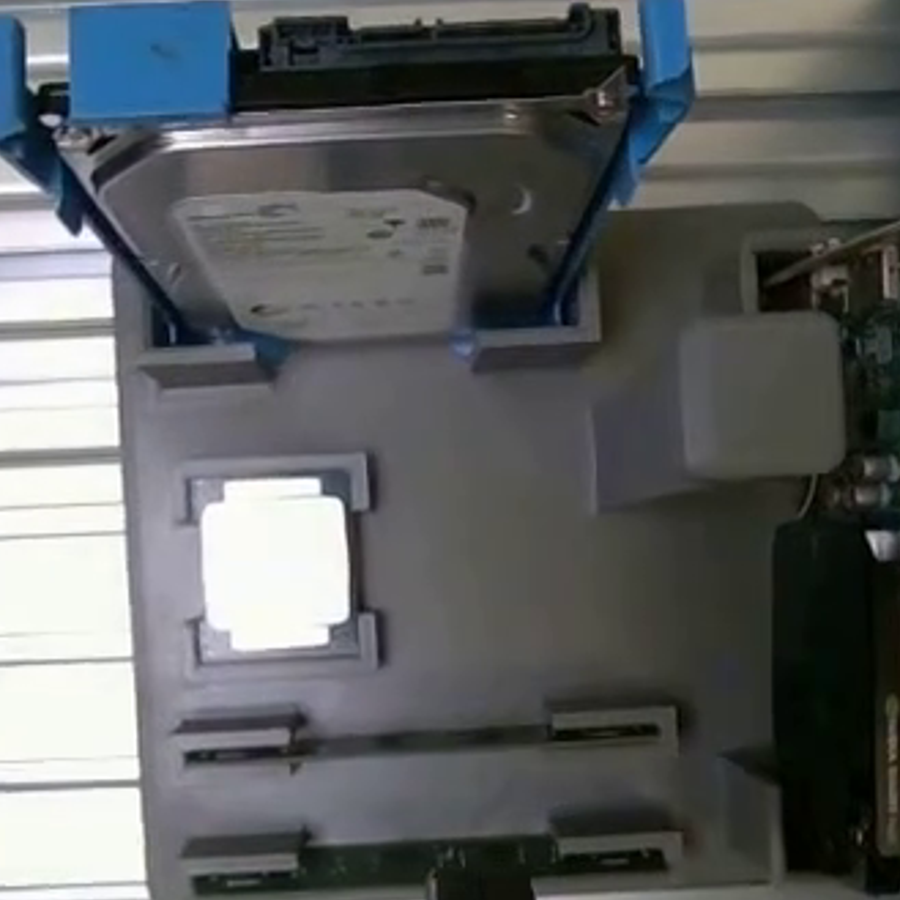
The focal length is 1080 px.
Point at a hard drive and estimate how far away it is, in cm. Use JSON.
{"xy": [332, 217], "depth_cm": 21.8}
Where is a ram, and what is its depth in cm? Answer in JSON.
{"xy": [376, 863], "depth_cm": 31.9}
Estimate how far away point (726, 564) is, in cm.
32.5
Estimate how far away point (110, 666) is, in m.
0.336
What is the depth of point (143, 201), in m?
0.205
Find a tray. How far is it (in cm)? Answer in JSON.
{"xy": [482, 592], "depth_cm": 32.7}
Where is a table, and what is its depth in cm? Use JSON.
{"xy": [20, 729], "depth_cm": 33.7}
